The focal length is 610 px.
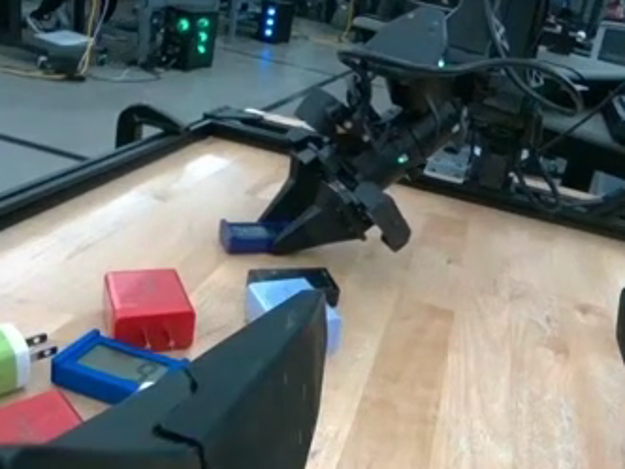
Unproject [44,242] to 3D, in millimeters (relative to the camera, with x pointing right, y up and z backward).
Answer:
(-199, -5, -499)

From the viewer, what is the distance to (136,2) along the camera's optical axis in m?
4.41

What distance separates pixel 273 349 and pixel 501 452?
1.012 feet

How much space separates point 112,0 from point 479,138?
13.262ft

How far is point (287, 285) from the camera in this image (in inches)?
17.04

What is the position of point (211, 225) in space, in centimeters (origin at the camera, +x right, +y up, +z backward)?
(-8.7, 0.9, -56.8)

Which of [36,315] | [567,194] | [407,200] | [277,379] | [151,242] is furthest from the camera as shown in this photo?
[567,194]

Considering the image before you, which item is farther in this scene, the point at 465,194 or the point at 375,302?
the point at 465,194

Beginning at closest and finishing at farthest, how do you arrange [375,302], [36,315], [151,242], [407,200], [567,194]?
[36,315]
[375,302]
[151,242]
[407,200]
[567,194]

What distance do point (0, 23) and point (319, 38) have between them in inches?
88.85

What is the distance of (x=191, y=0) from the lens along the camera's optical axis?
4273mm

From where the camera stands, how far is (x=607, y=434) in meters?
0.37

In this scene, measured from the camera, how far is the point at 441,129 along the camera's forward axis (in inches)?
20.63

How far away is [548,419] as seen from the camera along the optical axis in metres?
0.38

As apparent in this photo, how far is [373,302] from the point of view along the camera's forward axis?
48.3 cm

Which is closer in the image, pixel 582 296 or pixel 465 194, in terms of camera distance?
pixel 582 296

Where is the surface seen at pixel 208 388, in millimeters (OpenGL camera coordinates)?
(-11, -17, -73)

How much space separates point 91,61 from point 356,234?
4.30 m

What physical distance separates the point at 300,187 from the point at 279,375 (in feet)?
1.55

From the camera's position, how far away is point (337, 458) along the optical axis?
0.33 metres

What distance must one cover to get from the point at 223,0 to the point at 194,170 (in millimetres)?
4640

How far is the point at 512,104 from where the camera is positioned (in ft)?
2.20
